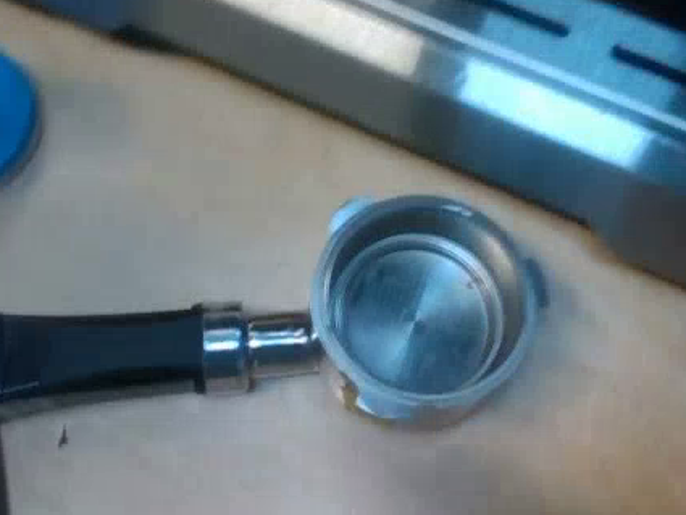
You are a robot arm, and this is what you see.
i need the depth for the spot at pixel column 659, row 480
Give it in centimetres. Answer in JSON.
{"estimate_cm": 28.2}
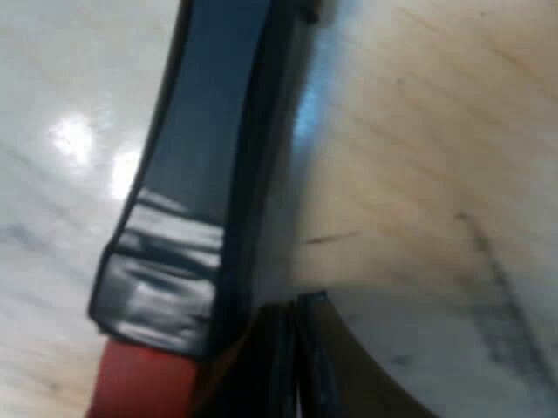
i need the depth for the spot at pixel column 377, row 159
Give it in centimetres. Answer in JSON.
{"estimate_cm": 11.0}
